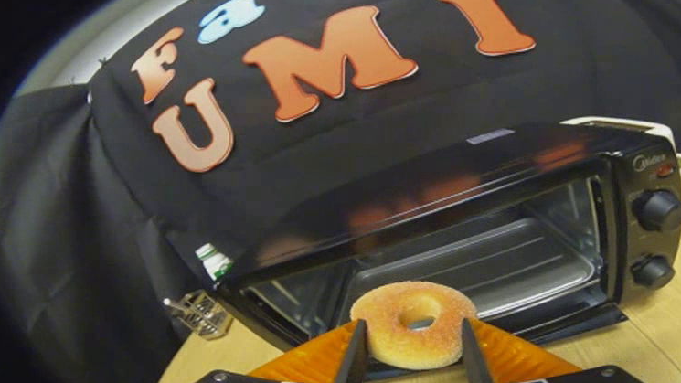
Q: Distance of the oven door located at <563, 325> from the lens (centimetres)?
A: 17.2
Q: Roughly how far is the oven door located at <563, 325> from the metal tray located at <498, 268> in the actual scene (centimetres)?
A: 9.0
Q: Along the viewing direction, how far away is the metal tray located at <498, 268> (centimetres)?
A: 24.1
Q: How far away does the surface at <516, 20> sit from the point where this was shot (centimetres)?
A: 51.3
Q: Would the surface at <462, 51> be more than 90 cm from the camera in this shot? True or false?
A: false
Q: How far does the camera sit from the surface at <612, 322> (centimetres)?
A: 14.0
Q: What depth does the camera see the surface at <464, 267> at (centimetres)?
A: 27.2
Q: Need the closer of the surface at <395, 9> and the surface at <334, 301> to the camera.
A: surface at <334, 301>
